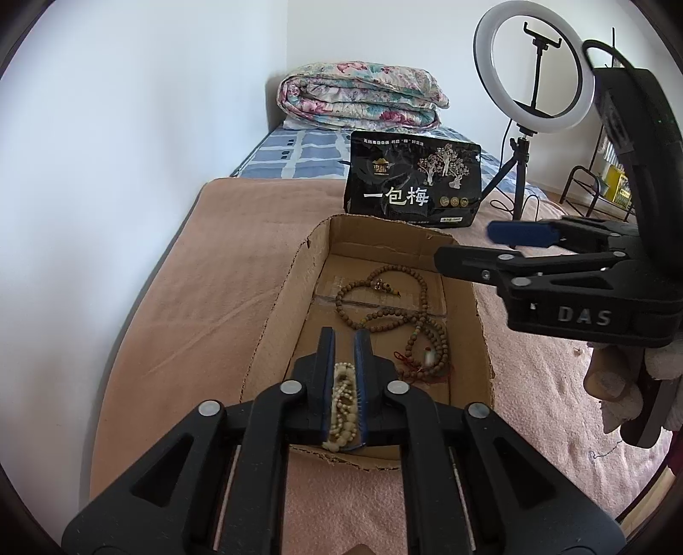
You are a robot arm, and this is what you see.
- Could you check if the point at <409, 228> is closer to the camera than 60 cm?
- Yes.
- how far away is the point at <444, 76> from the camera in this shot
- That's 120.6 cm.
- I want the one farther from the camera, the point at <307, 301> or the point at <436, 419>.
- The point at <307, 301> is farther.
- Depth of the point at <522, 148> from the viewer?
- Estimated at 35.6 cm.
